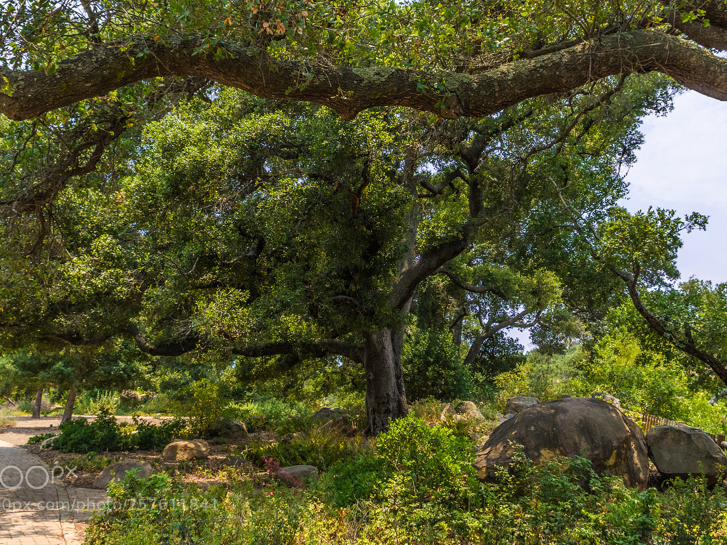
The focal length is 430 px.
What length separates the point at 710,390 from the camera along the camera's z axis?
851 cm

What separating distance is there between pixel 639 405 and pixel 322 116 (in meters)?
11.9

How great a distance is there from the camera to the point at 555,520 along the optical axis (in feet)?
12.6

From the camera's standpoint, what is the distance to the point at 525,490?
15.7 feet

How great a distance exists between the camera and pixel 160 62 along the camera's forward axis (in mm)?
3914

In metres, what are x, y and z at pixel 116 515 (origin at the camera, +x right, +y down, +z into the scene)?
(-2.44, 2.40, 4.26)

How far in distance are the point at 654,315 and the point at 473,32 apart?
6.12 meters

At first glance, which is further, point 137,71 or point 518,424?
point 518,424

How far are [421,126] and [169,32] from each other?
20.2 ft

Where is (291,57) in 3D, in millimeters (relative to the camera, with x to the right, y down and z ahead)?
(-840, -2521, 5081)

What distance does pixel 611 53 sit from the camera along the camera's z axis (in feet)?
15.5

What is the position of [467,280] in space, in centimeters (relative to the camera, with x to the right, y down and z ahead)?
(391, 30, 1627)

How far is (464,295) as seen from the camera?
62.9 ft

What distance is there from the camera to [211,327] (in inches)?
291

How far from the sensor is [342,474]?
241 inches

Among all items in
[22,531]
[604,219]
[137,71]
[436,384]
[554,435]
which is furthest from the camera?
[436,384]

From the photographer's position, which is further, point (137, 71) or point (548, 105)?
point (548, 105)

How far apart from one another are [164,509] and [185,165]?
226 inches

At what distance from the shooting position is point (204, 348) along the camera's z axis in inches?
368

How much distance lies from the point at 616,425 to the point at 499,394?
1253cm

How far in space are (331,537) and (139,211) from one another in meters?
7.00

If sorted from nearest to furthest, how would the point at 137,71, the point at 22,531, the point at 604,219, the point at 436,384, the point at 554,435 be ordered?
the point at 137,71 → the point at 22,531 → the point at 554,435 → the point at 604,219 → the point at 436,384
